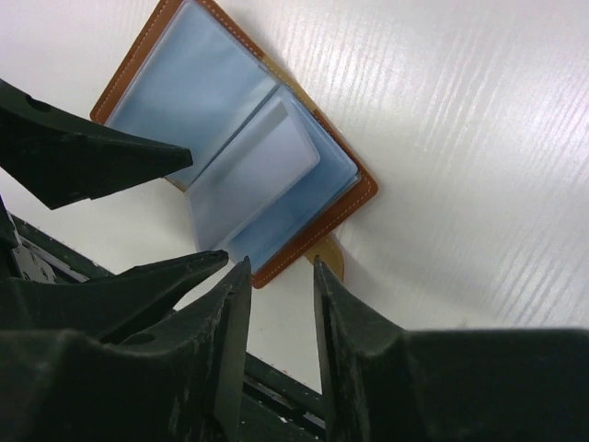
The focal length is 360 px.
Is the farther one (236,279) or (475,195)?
(475,195)

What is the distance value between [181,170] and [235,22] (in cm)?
9.3

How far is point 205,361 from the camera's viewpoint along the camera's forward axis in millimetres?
69

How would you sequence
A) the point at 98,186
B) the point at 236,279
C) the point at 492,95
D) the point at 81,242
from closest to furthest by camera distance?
the point at 236,279 → the point at 492,95 → the point at 98,186 → the point at 81,242

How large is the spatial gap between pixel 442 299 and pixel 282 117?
132mm

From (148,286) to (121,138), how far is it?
0.078 m

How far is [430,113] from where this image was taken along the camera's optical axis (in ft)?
0.595

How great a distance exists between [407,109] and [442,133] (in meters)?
0.022

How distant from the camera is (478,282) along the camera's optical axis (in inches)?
7.38

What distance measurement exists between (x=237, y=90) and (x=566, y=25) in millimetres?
159

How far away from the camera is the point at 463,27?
16.9 centimetres

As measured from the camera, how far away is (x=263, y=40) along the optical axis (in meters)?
0.209

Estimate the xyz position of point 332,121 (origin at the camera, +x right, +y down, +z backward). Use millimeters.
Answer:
(20, -57, -202)

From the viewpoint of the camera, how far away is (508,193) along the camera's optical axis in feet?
0.572

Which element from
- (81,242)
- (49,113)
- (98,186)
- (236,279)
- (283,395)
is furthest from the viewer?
(81,242)

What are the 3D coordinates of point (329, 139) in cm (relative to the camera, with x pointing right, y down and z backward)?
(1.7, -4.4, -19.0)

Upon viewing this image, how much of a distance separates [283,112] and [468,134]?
9.5 cm

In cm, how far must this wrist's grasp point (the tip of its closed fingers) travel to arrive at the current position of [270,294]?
9.6

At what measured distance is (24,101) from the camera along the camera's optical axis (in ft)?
0.457

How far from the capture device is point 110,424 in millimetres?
41

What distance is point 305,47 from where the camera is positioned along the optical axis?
200 millimetres

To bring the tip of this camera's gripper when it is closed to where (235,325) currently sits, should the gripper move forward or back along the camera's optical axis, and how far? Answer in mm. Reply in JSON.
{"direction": "back", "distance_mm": 50}

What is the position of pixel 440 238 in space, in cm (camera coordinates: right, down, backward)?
(7.6, 0.8, -19.1)

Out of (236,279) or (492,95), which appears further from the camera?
(492,95)

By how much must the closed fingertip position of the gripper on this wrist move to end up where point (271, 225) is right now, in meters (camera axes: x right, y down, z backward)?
(-0.008, -0.018, -0.061)

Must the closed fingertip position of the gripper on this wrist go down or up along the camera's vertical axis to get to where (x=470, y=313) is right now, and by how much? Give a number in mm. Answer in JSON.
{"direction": "down", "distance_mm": 29}
